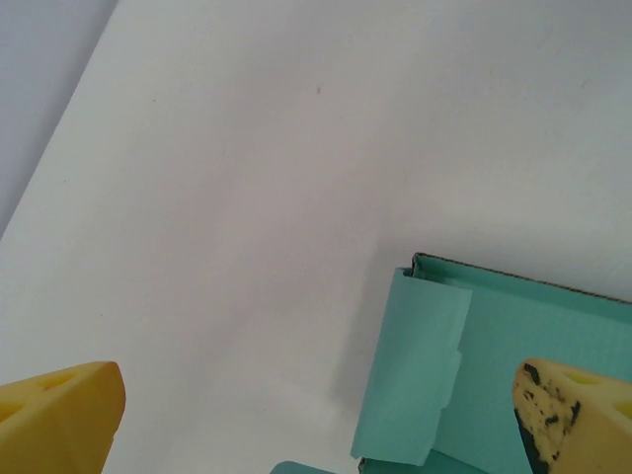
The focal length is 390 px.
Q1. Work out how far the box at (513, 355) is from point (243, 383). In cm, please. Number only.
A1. 17.7

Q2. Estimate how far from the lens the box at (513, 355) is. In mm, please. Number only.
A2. 208

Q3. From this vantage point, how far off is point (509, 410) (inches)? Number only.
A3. 8.1

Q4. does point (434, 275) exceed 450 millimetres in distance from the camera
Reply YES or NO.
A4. NO

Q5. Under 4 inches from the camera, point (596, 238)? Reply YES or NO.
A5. NO

